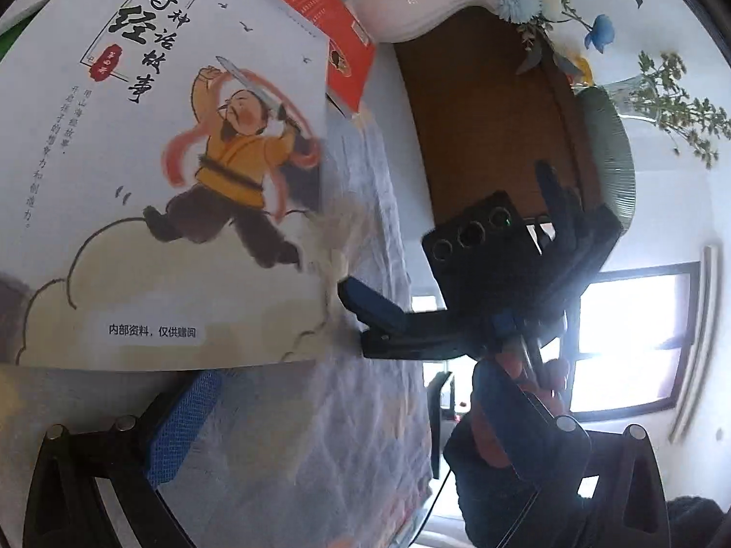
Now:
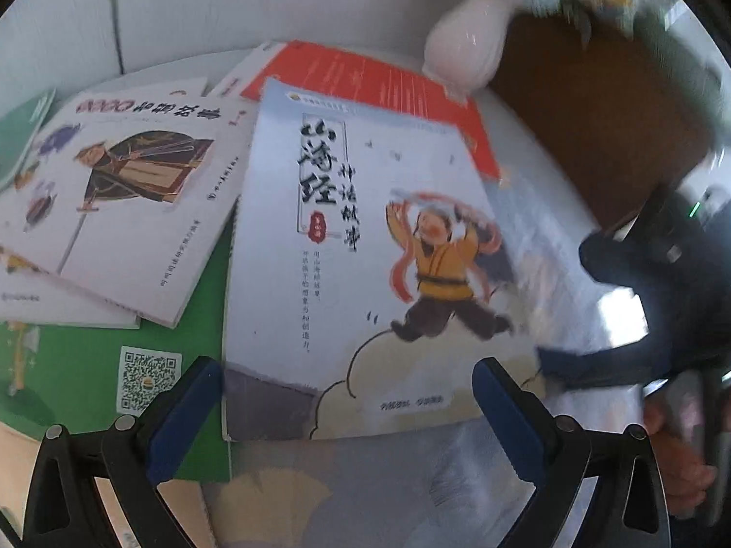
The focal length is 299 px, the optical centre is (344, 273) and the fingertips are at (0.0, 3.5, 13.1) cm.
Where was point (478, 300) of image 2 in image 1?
[267, 215]
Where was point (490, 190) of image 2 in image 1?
[335, 114]
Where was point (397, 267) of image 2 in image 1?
[180, 139]
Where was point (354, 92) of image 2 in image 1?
out of view
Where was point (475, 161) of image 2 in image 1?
[331, 78]
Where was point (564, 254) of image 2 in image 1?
[389, 218]
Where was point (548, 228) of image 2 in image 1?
[383, 184]
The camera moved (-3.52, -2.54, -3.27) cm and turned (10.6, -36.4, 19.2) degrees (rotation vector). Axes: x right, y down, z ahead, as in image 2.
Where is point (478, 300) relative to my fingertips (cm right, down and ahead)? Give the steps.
In image 1: (267, 215)
Lens distortion: too large to triangulate
Estimated depth ~ 17.3 cm
Right of the camera ~ 8.3 cm
Down from the camera ~ 1.7 cm
From the fingertips = (right, down, depth) - fingertips = (8.3, 1.7, 17.3) - (0.0, 3.5, 13.1) = (8.3, -1.8, 4.2) cm
Between the fingers? no
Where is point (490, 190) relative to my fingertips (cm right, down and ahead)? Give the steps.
In image 1: (335, 114)
Lens distortion: significant, but it mostly cancels in the depth
Corrected for the turn = (335, 114) rotated by (-10.6, 36.4, -19.2) degrees = (486, 142)
Shift in y = 142 - 190 = -48 px
Pixels from centre = 142 - 273 = -131 px
Depth = (focal length * move down - pixels from centre * move ahead) / shift = (299 * (-2.54) - (-131) * (-3.27)) / (-48) = (-759.46 - 428.37) / (-48) = -1187.83 / (-48) = 24.7 cm
Right of the camera ~ 13.5 cm
Down from the camera ~ -7.8 cm
From the fingertips = (right, down, depth) - fingertips = (13.5, -7.8, 24.7) - (0.0, 3.5, 13.1) = (13.5, -11.3, 11.6) cm
Between the fingers? no
